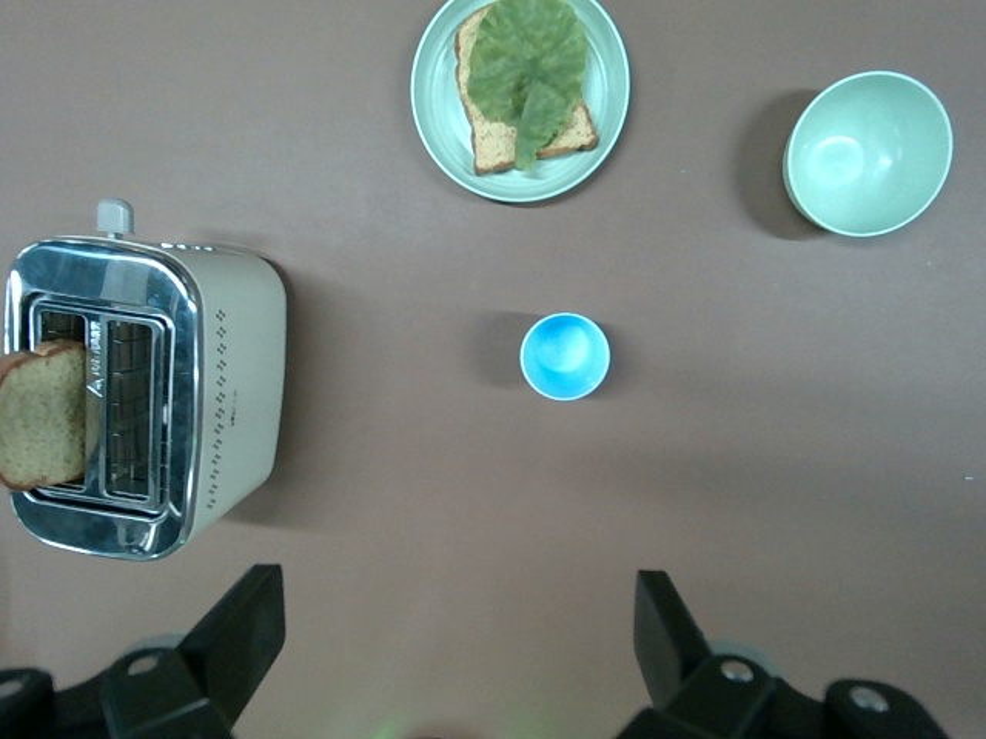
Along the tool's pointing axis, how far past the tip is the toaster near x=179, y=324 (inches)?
11.0

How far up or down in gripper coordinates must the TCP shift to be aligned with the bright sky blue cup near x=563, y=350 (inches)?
up: 2.0

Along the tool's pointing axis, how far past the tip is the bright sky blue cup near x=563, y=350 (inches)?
17.3

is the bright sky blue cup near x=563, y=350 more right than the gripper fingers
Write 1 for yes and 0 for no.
1

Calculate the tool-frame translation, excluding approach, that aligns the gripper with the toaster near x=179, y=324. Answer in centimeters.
left: 22.4; up: 7.6

